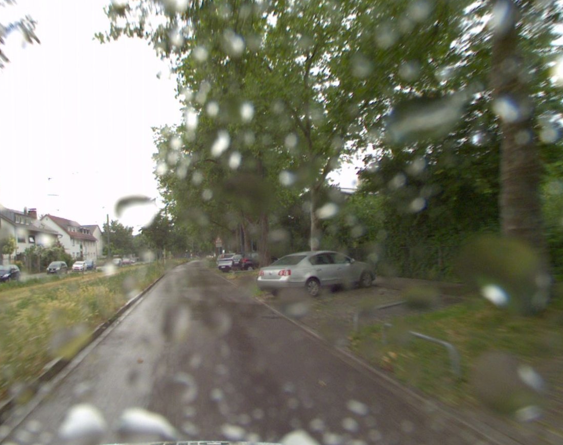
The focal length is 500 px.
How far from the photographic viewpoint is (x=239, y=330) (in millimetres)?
10062

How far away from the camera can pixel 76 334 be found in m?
8.28

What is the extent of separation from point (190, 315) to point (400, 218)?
41.8 ft

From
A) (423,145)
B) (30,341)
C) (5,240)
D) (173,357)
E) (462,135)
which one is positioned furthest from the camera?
(5,240)

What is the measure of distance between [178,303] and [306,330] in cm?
638

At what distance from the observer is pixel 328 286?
1701cm

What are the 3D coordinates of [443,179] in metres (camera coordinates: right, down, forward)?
(5.28, -1.40, 18.62)

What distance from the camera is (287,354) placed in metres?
7.76

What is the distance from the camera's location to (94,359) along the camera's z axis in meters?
6.93

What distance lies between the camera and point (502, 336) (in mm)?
7610

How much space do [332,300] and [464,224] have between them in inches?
247

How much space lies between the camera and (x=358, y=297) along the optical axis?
15464mm

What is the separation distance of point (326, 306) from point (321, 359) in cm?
640

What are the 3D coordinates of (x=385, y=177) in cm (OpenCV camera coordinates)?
(388, -171, 2108)

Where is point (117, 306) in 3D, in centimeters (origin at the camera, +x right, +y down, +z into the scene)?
(-456, 229, 1301)

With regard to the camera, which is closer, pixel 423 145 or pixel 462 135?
pixel 462 135

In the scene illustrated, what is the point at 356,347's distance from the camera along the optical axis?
7967mm

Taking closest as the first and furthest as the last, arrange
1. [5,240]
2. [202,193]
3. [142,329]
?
[142,329], [202,193], [5,240]

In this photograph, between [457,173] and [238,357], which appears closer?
[238,357]

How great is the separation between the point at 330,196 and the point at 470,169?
21927mm

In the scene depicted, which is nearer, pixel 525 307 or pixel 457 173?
pixel 525 307

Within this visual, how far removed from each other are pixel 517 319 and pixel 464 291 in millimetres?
1414

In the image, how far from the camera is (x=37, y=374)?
5.45 metres
